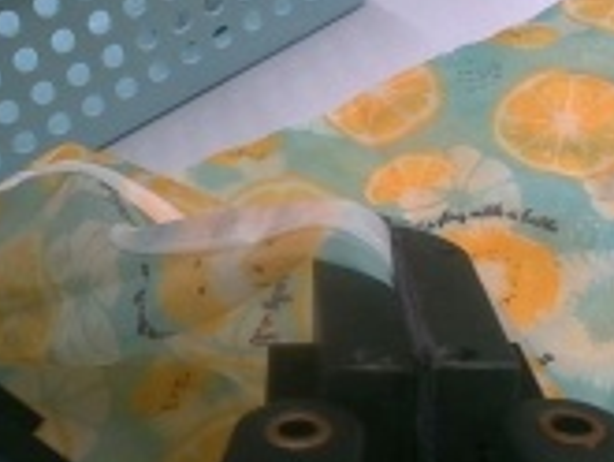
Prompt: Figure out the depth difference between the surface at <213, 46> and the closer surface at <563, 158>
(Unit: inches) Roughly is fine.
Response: Around 2 inches deeper.

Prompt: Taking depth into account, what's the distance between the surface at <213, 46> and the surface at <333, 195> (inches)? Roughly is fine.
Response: Roughly 4 inches.

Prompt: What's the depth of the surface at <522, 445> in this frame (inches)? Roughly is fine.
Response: It's 3 inches away.

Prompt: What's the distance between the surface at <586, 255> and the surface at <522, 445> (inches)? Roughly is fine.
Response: Best guess: 8 inches.

